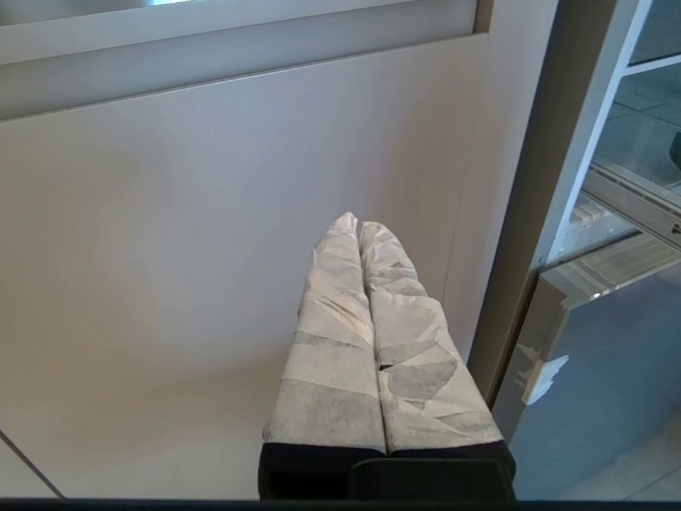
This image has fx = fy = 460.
### Does the gap between the lens and the point at (210,485) exceed 40 in? Yes or no?
no

### Would you say the point at (469,223) lies more than 10 in from where the camera is? Yes or no?
yes

### Work out how far the point at (219,25) is from the camera's viewpoint.
11.1 in, roughly.

### Is the point at (248,429) nearer to the point the photo was taken from than the point at (572,135)? Yes or no?
no

### The point at (23,409) is how far from the camera?
It's 14.8 in away.

### Could you tell me how far apart the point at (469,223) and the point at (23,409) really are?
About 18.0 in.

### Along the viewing direction, how far away is the point at (181,179)?
I'd say 12.9 in.

